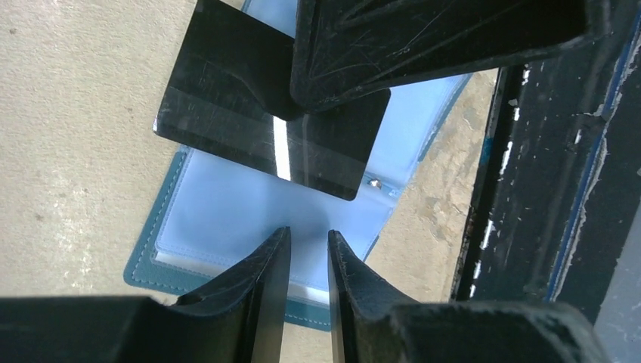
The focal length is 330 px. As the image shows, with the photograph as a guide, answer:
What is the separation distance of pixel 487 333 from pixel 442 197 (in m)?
0.154

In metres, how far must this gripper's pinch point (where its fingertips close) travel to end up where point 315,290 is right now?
0.036

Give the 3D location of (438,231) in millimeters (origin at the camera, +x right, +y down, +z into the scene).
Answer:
(63, 27, 183)

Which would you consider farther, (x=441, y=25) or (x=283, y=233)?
(x=283, y=233)

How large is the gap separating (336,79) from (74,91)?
0.101 meters

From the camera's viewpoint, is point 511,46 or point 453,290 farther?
point 453,290

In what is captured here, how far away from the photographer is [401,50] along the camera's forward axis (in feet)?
0.281

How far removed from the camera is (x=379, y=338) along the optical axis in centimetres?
3.5

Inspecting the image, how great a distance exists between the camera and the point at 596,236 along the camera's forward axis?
0.206 meters

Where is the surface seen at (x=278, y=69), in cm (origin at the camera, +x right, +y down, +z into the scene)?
(-1.8, -4.5, 12.6)

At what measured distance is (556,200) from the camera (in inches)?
7.60

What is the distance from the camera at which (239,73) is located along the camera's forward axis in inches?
4.83

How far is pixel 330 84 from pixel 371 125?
4.9 centimetres

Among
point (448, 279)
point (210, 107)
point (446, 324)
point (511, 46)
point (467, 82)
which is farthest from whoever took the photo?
point (448, 279)

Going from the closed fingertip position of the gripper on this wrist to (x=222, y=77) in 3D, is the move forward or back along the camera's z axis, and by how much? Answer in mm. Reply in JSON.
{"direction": "back", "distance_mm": 27}

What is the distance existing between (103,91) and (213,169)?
50mm

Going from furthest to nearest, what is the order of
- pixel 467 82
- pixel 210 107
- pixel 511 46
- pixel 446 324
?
1. pixel 467 82
2. pixel 210 107
3. pixel 511 46
4. pixel 446 324

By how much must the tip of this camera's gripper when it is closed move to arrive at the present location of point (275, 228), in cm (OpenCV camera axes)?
(-1.6, -0.4, 0.4)

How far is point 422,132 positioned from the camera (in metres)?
0.163

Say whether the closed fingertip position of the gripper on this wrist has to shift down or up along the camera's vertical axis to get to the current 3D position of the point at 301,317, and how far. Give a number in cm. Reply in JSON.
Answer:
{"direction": "down", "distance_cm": 4.5}

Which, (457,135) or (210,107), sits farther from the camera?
(457,135)

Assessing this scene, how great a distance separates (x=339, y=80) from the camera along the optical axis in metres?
0.097

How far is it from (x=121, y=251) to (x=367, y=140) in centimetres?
11.8

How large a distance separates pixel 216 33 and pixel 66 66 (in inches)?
2.24

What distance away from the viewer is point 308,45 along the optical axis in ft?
0.290

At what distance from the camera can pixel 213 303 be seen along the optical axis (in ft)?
0.226

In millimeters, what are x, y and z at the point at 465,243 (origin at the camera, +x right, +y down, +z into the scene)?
(82, 35, 190)
